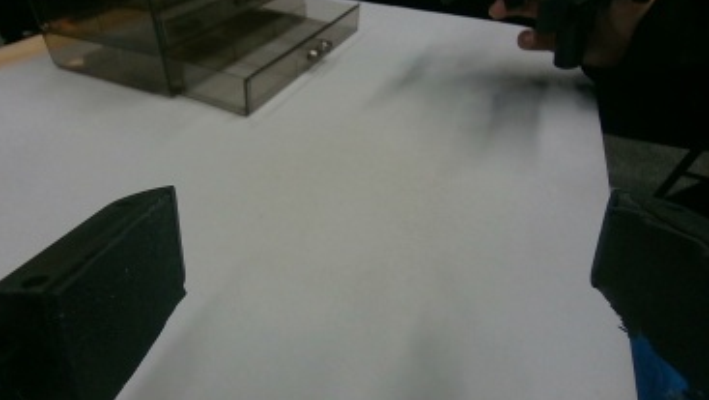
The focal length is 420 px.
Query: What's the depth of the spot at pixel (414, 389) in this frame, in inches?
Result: 6.7 inches
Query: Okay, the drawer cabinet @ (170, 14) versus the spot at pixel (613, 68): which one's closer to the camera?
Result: The drawer cabinet @ (170, 14)
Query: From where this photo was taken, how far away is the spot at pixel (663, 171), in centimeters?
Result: 133.9 centimeters
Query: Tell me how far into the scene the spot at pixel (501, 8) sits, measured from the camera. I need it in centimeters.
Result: 35.0 centimeters
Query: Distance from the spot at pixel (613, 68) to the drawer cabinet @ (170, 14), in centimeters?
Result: 37.4 centimeters
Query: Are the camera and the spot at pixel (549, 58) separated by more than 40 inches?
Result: No
